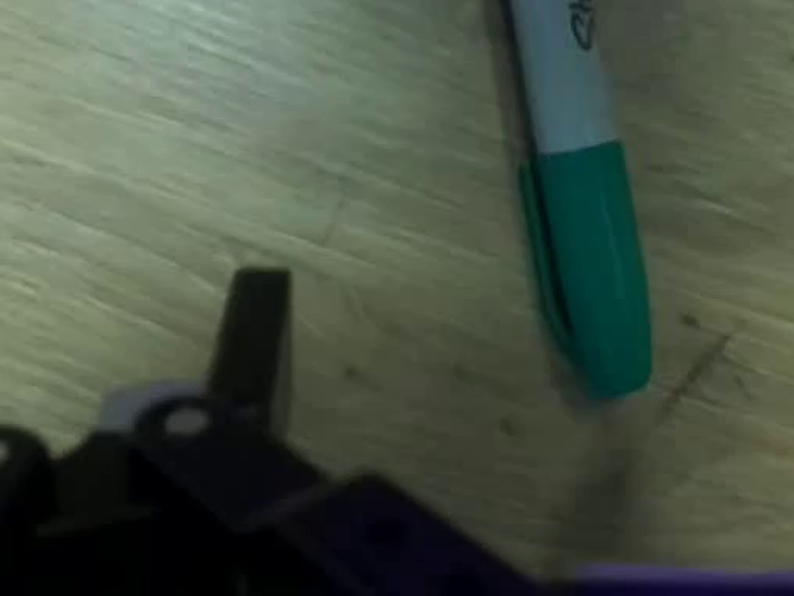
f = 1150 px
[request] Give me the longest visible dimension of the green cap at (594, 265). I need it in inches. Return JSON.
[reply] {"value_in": 2.1}
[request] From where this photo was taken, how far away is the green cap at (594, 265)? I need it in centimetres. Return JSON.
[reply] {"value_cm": 23.5}
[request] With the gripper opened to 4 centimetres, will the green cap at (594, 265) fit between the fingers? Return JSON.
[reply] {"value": true}
